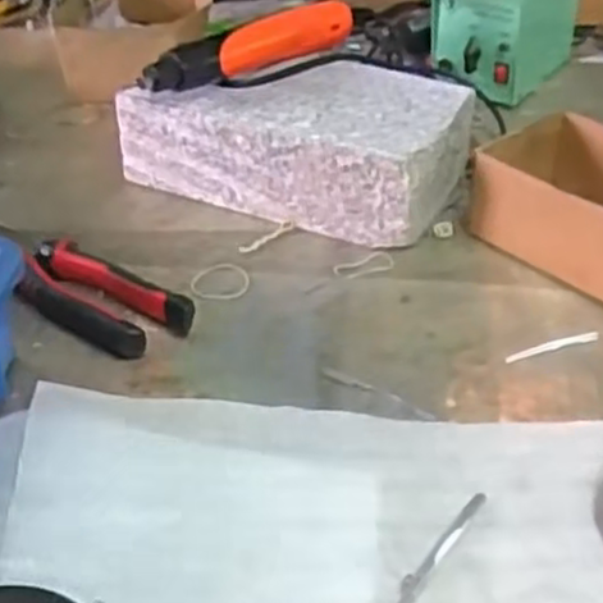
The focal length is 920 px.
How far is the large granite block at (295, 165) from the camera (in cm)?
73.9
